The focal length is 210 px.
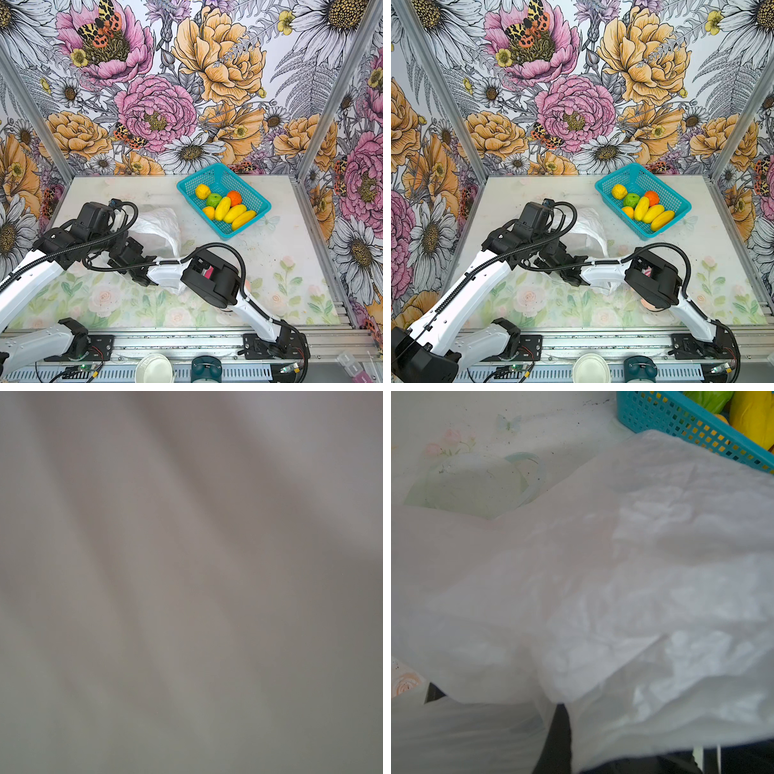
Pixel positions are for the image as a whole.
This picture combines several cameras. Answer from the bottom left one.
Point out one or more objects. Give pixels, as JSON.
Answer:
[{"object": "plastic bag", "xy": [161, 589]}]

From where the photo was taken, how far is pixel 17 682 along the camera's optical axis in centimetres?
10.6

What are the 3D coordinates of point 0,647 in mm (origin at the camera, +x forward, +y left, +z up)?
(111, 113, -36)

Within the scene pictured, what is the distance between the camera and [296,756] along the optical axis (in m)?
0.070

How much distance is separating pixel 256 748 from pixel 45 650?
0.147m

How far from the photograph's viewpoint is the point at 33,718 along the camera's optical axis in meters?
0.101

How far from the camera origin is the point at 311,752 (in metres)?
0.152

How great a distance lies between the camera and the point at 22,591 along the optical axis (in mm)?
132

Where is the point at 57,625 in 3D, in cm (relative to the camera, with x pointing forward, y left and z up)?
(13.0, 8.9, -2.7)

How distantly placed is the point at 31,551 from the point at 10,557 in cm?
1.5

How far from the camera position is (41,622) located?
0.415 feet

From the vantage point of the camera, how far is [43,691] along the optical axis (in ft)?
0.357

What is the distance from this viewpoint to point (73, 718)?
108mm
